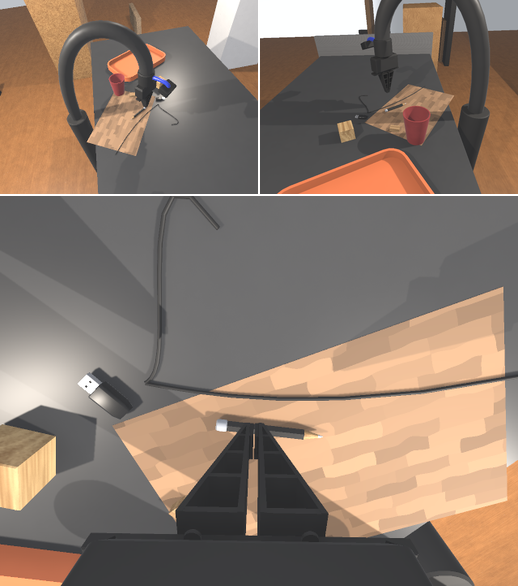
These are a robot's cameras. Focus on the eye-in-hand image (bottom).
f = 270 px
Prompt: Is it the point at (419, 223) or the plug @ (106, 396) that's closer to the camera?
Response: The point at (419, 223).

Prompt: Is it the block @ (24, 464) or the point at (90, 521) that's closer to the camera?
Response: The block @ (24, 464).

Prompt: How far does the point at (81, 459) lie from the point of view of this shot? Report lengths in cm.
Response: 24.5cm.

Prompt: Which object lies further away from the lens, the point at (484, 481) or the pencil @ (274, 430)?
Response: The point at (484, 481).

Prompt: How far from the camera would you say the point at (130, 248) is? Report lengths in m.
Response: 0.181m.

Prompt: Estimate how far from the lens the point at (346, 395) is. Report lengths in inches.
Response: 8.8in.

